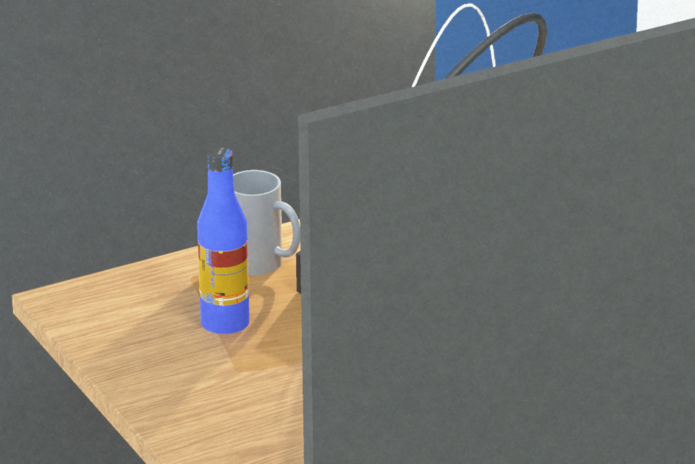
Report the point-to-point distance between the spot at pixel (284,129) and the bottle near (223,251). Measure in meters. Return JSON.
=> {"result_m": 0.54}
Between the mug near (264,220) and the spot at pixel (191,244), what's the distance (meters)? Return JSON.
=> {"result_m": 0.38}
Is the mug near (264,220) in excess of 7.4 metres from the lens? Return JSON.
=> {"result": false}
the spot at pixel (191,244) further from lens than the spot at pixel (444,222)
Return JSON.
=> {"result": true}
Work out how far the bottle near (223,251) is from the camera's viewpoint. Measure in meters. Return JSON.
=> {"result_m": 3.46}
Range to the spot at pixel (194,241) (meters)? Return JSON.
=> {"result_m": 3.97}
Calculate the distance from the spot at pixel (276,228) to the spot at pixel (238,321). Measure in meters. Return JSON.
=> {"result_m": 0.17}
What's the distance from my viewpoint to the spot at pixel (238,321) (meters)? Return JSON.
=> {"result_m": 3.52}
